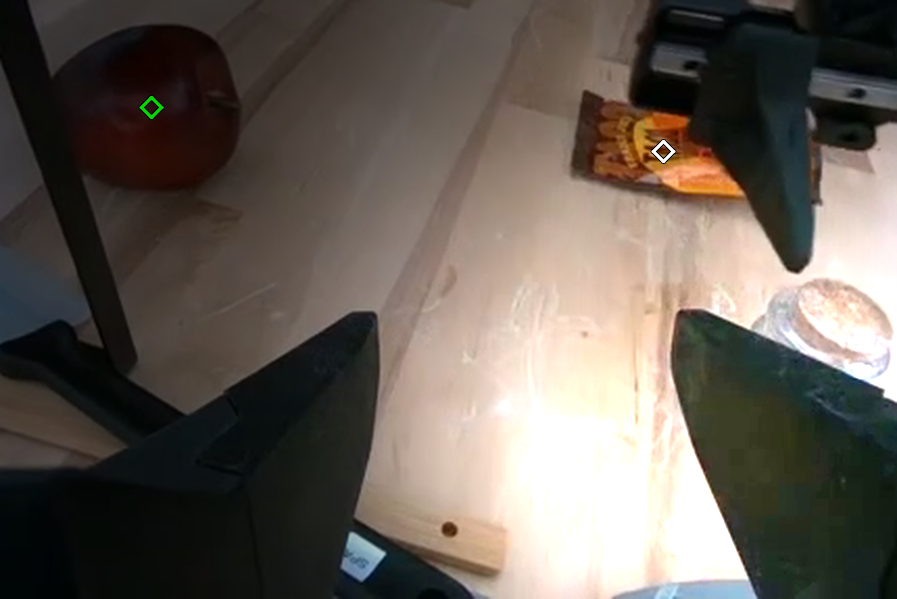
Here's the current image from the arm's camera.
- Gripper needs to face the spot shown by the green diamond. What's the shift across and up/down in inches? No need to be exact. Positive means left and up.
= 5, 0
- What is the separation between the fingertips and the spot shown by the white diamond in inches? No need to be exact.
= 11
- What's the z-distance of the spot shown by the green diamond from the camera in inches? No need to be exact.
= 10
